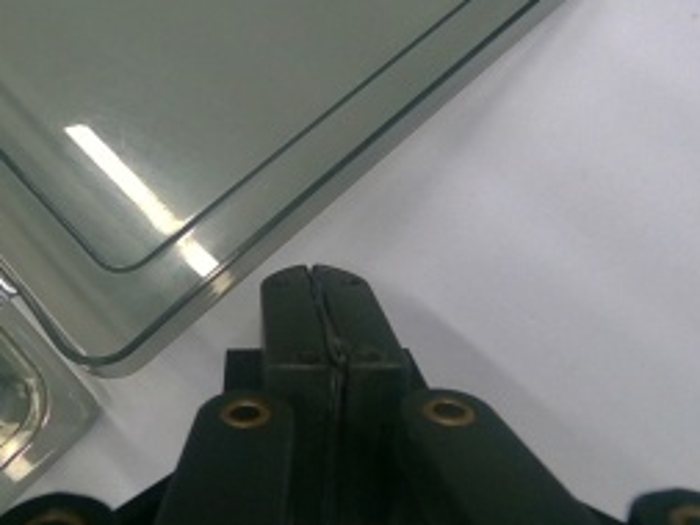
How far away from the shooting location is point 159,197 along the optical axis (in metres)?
0.12

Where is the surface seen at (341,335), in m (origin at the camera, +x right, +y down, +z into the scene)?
(-0.001, 0.010, 0.084)

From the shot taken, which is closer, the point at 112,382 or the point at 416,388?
the point at 416,388

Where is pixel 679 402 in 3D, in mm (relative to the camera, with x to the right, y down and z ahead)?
(59, 26, 119)

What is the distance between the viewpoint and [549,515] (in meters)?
0.06

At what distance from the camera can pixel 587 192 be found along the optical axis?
12.9 cm

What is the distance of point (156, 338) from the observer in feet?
0.38

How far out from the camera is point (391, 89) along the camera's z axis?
13.4 centimetres

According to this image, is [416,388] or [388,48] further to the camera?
[388,48]

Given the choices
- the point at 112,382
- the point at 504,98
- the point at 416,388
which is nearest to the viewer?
the point at 416,388

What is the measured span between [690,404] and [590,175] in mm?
47

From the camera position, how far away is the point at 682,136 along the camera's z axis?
0.13m

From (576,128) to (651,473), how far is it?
6.8 cm

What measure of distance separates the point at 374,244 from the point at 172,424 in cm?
5.4

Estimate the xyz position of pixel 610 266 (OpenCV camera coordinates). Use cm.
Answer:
(4.9, 0.1, 12.5)

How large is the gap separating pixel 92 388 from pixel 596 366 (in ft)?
0.32

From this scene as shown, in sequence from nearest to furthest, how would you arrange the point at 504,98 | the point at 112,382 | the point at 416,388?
the point at 416,388 → the point at 112,382 → the point at 504,98

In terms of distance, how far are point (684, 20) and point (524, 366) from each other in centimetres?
8.3

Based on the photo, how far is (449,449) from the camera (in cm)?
6.7

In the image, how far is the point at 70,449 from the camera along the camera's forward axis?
11.0 cm

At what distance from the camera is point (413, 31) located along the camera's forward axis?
5.41 inches

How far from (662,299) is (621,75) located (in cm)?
4.8
